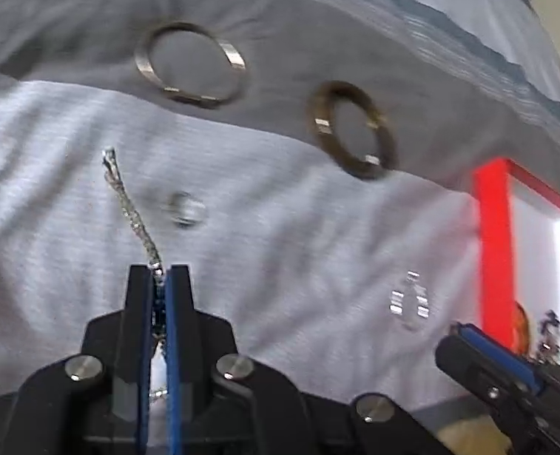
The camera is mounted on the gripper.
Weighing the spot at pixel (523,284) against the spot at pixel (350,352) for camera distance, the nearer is the spot at pixel (350,352).
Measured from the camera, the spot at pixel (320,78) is 33.2 cm away.
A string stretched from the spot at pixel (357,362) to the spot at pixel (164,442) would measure 12.9 cm.
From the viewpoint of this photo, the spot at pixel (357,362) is 27.4 cm away.
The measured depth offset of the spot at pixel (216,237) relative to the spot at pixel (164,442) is 4.5 cm.
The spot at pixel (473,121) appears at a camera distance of 46.8 cm.
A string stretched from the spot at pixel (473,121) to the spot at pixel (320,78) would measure 23.2 cm.
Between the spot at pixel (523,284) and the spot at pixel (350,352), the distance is 27.6 cm.
